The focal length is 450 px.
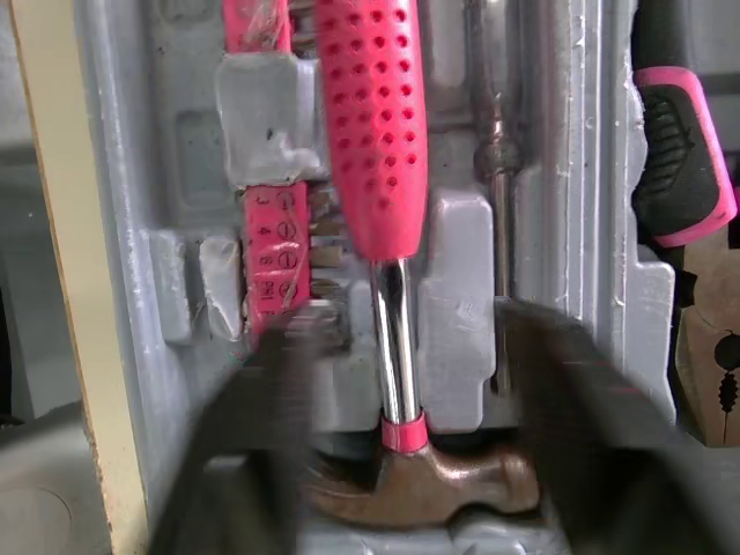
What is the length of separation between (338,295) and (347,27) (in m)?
0.065

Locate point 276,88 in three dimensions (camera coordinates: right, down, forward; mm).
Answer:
(-24, -48, 112)

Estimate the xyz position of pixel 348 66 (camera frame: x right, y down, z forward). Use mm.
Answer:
(-5, -46, 96)

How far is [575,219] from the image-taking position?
0.110 metres

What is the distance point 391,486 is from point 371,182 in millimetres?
84

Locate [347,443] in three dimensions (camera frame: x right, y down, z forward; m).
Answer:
(-0.007, 0.047, 0.130)

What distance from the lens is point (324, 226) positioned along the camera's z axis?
121 mm

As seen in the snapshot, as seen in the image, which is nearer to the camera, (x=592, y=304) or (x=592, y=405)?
(x=592, y=405)

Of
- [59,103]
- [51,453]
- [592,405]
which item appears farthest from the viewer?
[51,453]

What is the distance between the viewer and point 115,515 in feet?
0.501

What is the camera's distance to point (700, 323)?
0.382 ft

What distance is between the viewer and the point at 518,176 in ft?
0.380

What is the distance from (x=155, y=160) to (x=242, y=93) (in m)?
0.032

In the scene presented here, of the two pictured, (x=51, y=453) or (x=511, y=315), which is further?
(x=51, y=453)

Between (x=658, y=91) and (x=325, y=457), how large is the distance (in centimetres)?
13.0

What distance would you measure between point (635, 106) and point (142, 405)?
0.149m

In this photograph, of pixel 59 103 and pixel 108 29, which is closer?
pixel 108 29

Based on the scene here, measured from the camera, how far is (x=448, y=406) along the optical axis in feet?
0.402

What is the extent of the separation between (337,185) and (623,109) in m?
0.071

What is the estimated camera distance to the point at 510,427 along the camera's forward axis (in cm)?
12.9

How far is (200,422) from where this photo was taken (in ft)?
0.245

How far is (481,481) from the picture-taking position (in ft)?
0.423

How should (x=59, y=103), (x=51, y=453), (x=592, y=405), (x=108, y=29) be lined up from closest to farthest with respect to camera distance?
(x=592, y=405) < (x=108, y=29) < (x=59, y=103) < (x=51, y=453)
